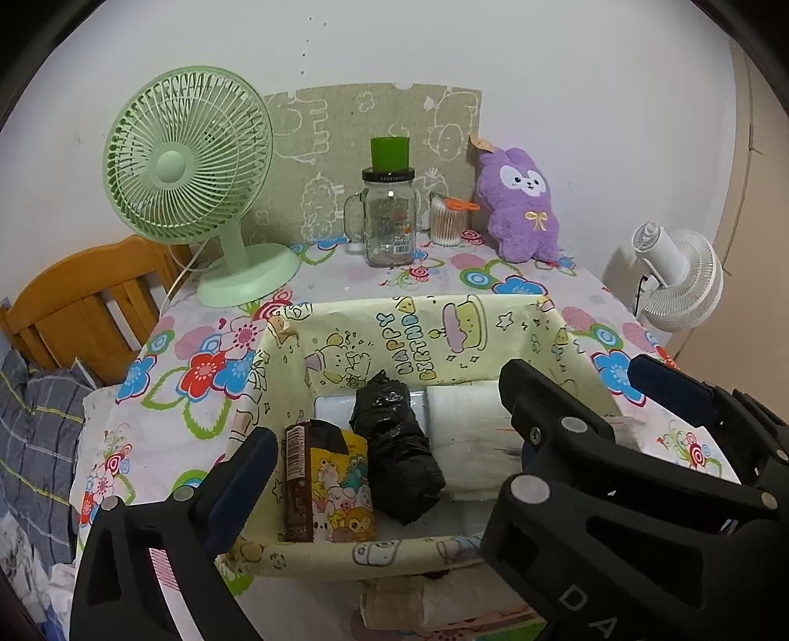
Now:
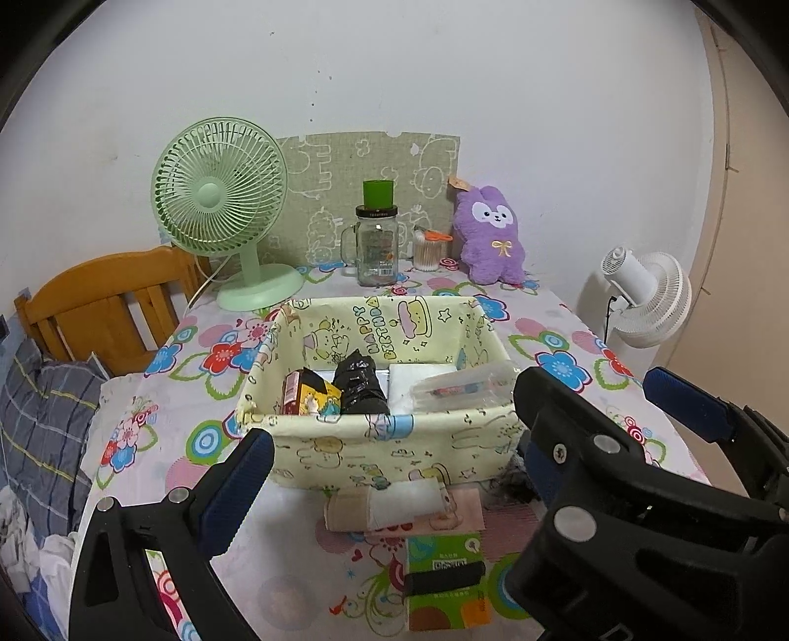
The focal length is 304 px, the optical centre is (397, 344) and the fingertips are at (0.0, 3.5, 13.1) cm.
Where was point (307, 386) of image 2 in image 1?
[319, 450]
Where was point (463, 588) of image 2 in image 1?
out of view
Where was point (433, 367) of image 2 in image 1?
[486, 388]
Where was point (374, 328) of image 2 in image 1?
[406, 341]
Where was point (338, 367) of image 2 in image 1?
[357, 396]
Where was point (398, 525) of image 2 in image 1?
[459, 621]
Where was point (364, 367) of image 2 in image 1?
[396, 401]
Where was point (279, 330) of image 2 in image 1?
[267, 360]
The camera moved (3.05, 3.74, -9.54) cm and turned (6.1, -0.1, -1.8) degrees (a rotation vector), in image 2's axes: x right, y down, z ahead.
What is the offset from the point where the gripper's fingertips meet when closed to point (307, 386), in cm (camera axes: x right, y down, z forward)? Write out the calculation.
Same point in image 1: (319, 450)
Lens distortion: small
Corrected for the turn = (319, 450) rotated by (-6.1, 0.1, 1.8) degrees = (312, 485)
Parallax in y = 485 − 386 = 99 px
Pixels from centre = 485 − 344 = 141 px
Depth = (focal length × move down − pixels from centre × move ahead) / parallax = (304 × 3.74 − 141 × (-9.54)) / 99 = (1136.96 − (-1345.14)) / 99 = 2482.1 / 99 = 25.1 cm
Right of the camera ≈ -7.7 cm
Down from the camera ≈ 3.6 cm
From the fingertips = (right, down, depth) − fingertips = (-7.7, 3.6, 25.1) − (0.0, 3.5, 13.1) = (-7.7, 0.1, 12.0) cm
Would closing now pinch that exact spot? no
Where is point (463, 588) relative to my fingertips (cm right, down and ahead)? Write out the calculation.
Same point in image 1: out of view, so can't triangulate
Depth by eye ≈ 14.7 cm
Right of the camera ≈ 4.3 cm
Down from the camera ≈ 15.9 cm
From the fingertips = (right, down, depth) − fingertips = (4.3, 15.9, 14.7) − (0.0, 3.5, 13.1) = (4.3, 12.4, 1.6) cm
Would closing now pinch that exact spot? no
